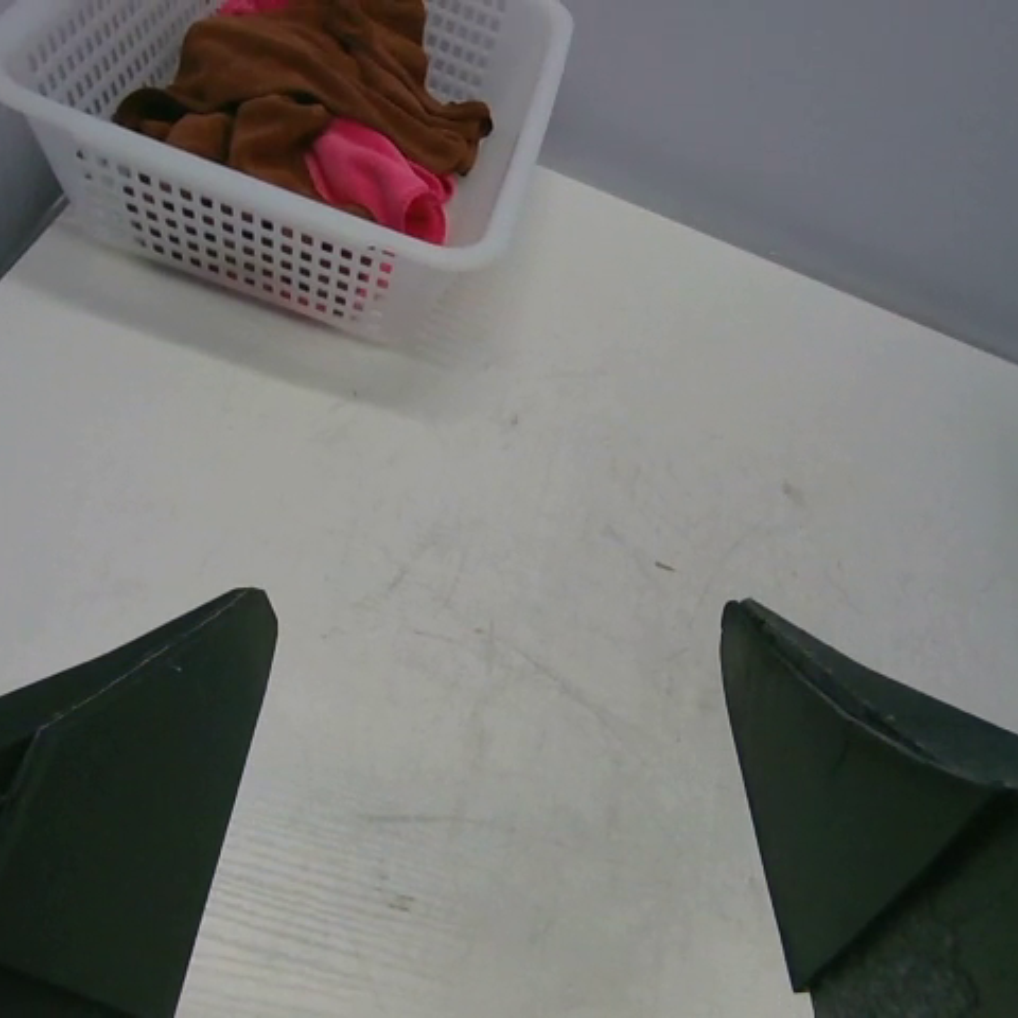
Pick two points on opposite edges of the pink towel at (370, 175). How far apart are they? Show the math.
Physical size ~ 8.8 cm
Edges: (312, 146), (445, 213)
Size in pixels = sqrt((445 - 312)**2 + (213 - 146)**2) = 149 px
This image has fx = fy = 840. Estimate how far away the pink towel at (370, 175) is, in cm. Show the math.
Distance = focal length * physical size / size in pixels = 840 * 8.8 / 149 = 49.6 cm
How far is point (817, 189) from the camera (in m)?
0.702
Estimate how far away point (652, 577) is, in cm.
46.9
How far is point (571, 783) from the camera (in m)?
0.385
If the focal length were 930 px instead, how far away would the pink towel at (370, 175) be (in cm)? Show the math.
Distance = focal length * physical size / size in pixels = 930 * 8.8 / 149 = 54.9 cm
